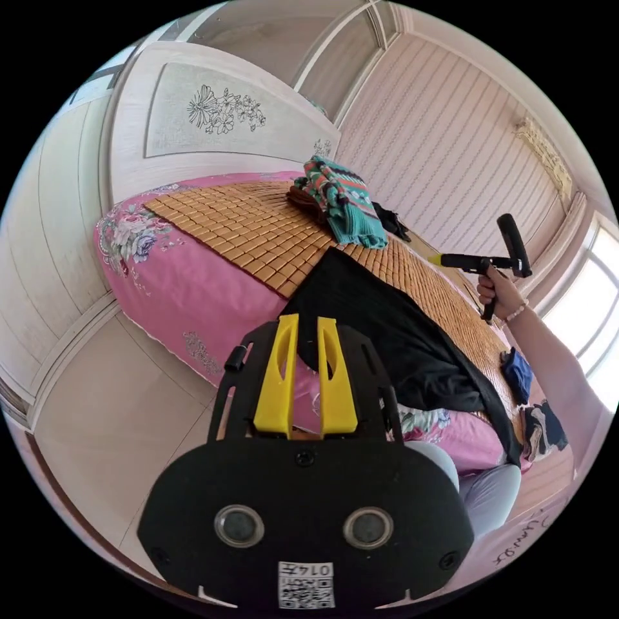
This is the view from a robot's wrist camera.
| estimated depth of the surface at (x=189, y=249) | 31.0 centimeters |
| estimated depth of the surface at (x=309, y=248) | 47.8 centimeters |
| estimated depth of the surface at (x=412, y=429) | 27.6 centimeters |
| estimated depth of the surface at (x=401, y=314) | 41.7 centimeters |
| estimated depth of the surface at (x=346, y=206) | 51.2 centimeters |
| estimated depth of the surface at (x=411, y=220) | 190.1 centimeters |
